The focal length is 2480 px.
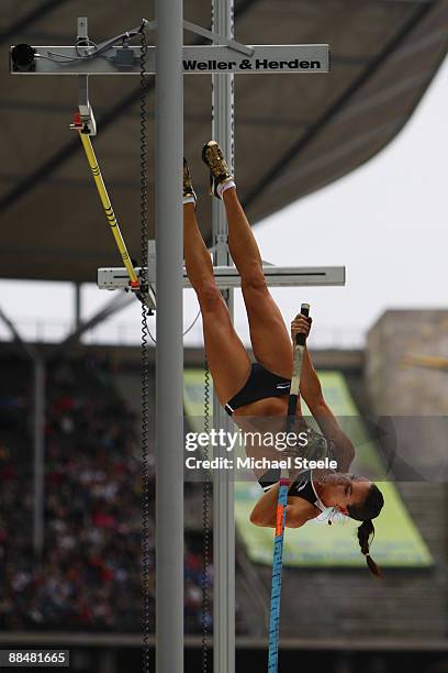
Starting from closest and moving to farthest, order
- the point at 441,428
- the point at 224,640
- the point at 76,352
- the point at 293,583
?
the point at 441,428
the point at 224,640
the point at 293,583
the point at 76,352

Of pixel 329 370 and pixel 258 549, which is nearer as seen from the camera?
pixel 258 549

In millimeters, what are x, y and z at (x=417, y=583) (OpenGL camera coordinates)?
(4184, -5322, -53500)

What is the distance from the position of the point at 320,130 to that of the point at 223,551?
23.3m

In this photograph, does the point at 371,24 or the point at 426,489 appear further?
the point at 426,489

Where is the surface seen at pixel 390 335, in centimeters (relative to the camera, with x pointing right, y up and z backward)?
(425, 1, -6331)

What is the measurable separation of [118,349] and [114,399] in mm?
1903

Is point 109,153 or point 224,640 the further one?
point 109,153

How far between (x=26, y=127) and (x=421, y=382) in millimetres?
28002

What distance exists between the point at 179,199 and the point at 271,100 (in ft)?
90.7

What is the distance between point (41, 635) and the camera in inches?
1630

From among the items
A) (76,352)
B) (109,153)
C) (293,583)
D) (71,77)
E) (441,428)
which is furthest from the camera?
(76,352)

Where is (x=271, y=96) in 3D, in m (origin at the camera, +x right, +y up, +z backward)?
(0.70, 3.53, -36.50)

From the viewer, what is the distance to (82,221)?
43.8m

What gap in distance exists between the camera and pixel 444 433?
11703 mm

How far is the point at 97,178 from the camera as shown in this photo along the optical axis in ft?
43.4

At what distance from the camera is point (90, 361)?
62.8m

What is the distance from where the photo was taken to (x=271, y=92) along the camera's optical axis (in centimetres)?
3634

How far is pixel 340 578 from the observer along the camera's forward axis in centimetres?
5437

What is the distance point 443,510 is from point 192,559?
39.1 feet

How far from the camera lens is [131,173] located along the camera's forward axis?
39750mm

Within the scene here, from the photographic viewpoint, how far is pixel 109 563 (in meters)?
49.5

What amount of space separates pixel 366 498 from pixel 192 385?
167 feet
